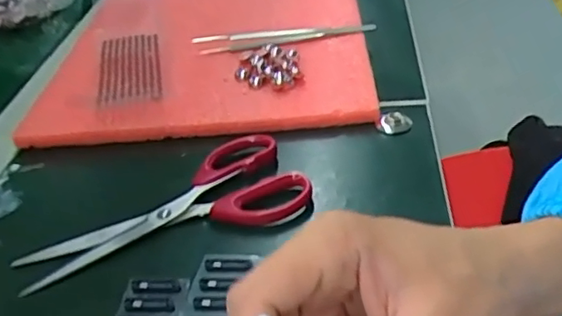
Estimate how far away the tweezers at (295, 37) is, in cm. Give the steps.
Edge pixels: (192, 43), (376, 26)
Actual span parallel to the image plane ≈ 15.4 cm
Apparent span = √((376 - 192)² + (43 - 26)²) = 185 px
Focal length ≈ 600 px
Distance = focal length × actual span / apparent span = 600 × 15.4 / 185 = 49.9 cm
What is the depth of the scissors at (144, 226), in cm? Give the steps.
Edge pixels: (11, 264), (311, 181)
Actual span parallel to the image plane ≈ 18.5 cm
Apparent span = √((311 - 11)² + (264 - 181)²) = 311 px
Distance = focal length × actual span / apparent span = 600 × 18.5 / 311 = 35.7 cm
